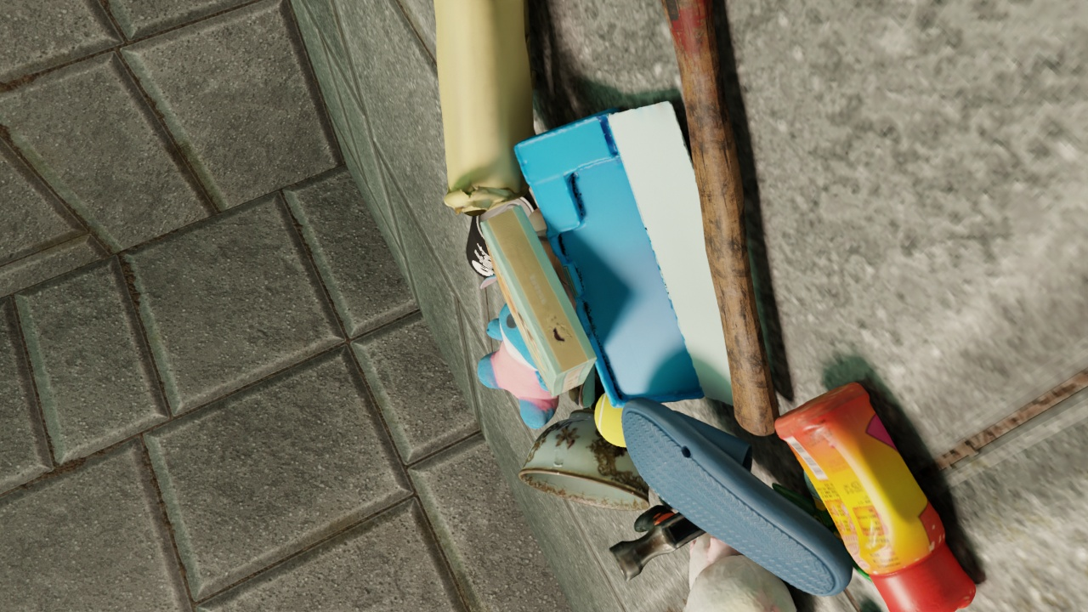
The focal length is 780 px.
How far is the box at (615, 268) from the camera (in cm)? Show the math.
Endpoints: (594, 115), (691, 399)
Actual span ~ 23.4 cm
Span in pixels = sqrt((691 - 594)**2 + (399 - 115)**2) = 300 px
Depth = focal length * actual span / span in pixels = 780 * 23.4 / 300 = 60.8 cm
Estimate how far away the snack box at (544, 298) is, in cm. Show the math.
Endpoints: (500, 205), (574, 388)
Actual span ~ 18.0 cm
Span in pixels = sqrt((574 - 500)**2 + (388 - 205)**2) = 197 px
Depth = focal length * actual span / span in pixels = 780 * 18.0 / 197 = 71.3 cm
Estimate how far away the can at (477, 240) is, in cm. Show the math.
Endpoints: (529, 192), (478, 276)
Actual span ~ 12.2 cm
Span in pixels = sqrt((529 - 478)**2 + (276 - 192)**2) = 98 px
Depth = focal length * actual span / span in pixels = 780 * 12.2 / 98 = 97.1 cm
